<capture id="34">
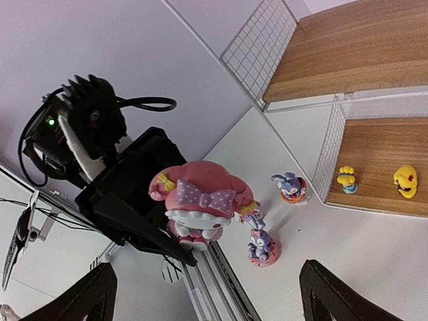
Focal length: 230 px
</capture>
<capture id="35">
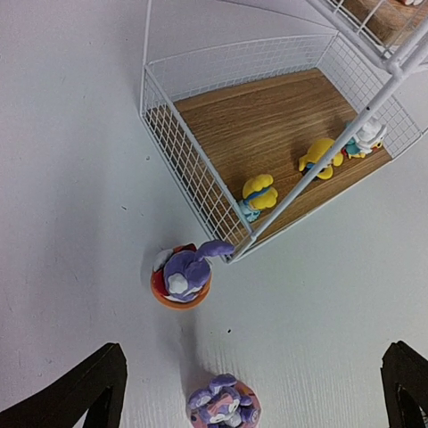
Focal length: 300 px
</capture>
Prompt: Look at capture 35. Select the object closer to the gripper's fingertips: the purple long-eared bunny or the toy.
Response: purple long-eared bunny

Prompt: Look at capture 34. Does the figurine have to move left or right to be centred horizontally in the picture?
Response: left

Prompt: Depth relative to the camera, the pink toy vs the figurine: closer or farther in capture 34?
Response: closer

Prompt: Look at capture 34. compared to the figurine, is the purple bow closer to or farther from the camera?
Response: closer

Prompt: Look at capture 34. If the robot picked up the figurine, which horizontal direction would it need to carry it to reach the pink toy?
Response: left

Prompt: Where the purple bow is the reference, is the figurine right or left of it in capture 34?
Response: right

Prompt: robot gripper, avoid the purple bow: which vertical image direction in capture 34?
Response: down

